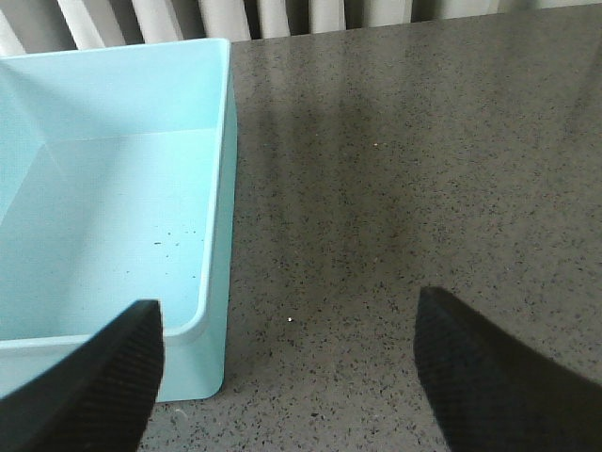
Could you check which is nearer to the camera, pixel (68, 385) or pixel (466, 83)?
pixel (68, 385)

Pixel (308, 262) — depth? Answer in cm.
around 38.3cm

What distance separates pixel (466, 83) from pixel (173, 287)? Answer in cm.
around 40.3cm

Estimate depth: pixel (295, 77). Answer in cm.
around 58.6cm

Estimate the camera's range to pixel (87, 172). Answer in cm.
around 48.1cm

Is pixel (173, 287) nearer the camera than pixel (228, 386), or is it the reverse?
pixel (228, 386)

